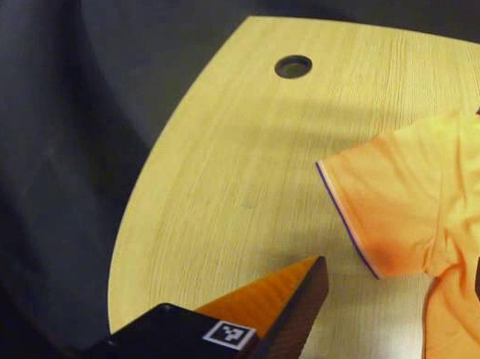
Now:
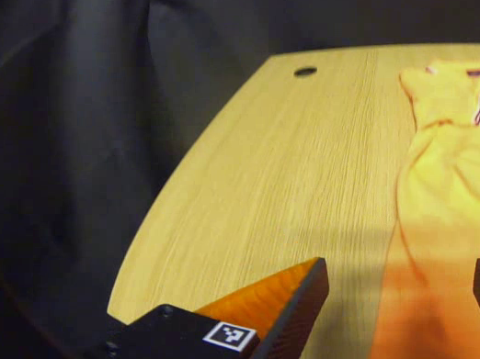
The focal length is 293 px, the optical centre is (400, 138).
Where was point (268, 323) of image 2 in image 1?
on the gripper
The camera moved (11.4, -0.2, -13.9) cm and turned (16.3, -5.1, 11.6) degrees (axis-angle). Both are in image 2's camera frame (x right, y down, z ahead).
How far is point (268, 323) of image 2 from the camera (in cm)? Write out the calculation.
Same point in image 1: it moves with the camera, so can't triangulate
Estimated depth: about 7.4 cm
